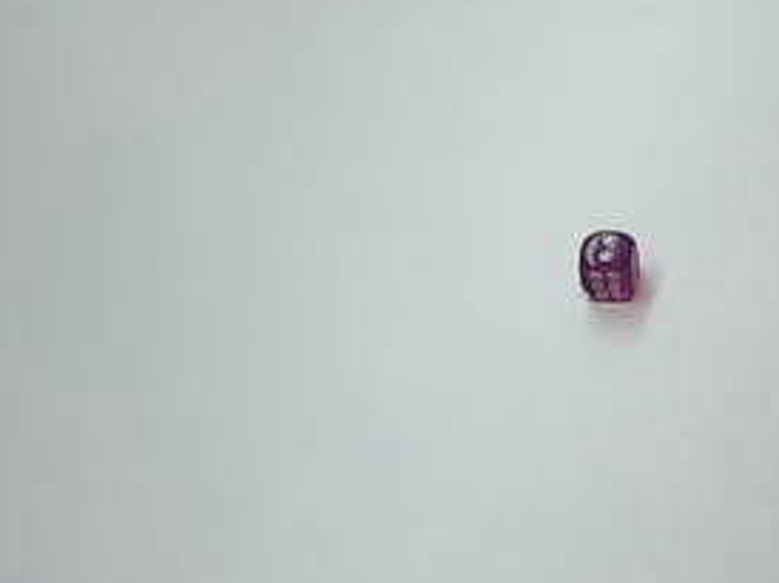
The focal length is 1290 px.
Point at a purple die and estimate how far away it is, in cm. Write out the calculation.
Pixel: (606, 265)
Opposite edges: (609, 231), (609, 305)
Span in pixels = 305 - 231 = 74 px
Real span ~ 1.6 cm
Distance = focal length * real span / span in pixels = 1290 * 1.6 / 74 = 27.9 cm
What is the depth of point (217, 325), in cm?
30.4
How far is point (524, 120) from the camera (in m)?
0.339
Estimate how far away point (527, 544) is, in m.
0.250
